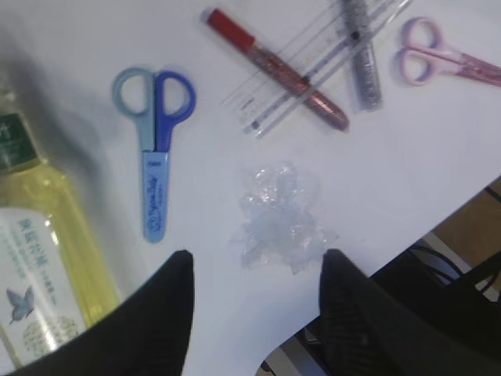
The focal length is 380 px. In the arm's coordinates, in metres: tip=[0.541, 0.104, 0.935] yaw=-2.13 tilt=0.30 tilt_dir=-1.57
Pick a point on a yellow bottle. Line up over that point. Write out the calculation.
Yellow bottle: at (58, 290)
Where the gripper would land: (196, 171)
Error right in the picture ≈ -0.082 m
Error up in the picture ≈ -0.051 m
Picture right, in the arm's axes = (cos(yaw), sin(yaw)) = (cos(-2.13), sin(-2.13)) = (-0.531, -0.848)
Picture up, in the arm's axes = (-sin(yaw), cos(yaw)) = (0.848, -0.531)
Move = error right * picture right + error up * picture up = -0.082 * (-0.531, -0.848) + (-0.051) * (0.848, -0.531) = (0.000, 0.097) m
New position = tip + move = (0.541, 0.104) + (0.000, 0.097) = (0.541, 0.201) m
Length of the move = sqrt(0.000^2 + 0.097^2) = 0.097 m
Lined up already (within 0.02 m)? 0.097 >= 0.02, so no
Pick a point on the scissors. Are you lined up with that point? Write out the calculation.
Scissors: at (155, 124)
Where the gripper would land: (196, 171)
Error right in the picture ≈ -0.027 m
Error up in the picture ≈ 0.034 m
Picture right, in the arm's axes = (cos(yaw), sin(yaw)) = (cos(-2.13), sin(-2.13)) = (-0.531, -0.848)
Picture up, in the arm's axes = (-sin(yaw), cos(yaw)) = (0.848, -0.531)
Move = error right * picture right + error up * picture up = -0.027 * (-0.531, -0.848) + 0.034 * (0.848, -0.531) = (0.043, 0.005) m
New position = tip + move = (0.541, 0.104) + (0.043, 0.005) = (0.584, 0.109) m
Length of the move = sqrt(0.043^2 + 0.005^2) = 0.043 m
Lined up (within 0.02 m)? 0.043 >= 0.02, so no
